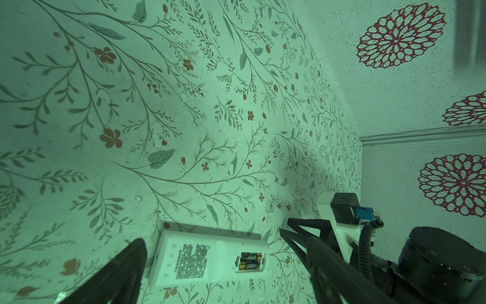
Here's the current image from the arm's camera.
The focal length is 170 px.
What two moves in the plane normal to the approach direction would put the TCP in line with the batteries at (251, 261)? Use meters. right: 0.035 and down: 0.157
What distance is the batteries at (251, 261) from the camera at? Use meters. 0.245
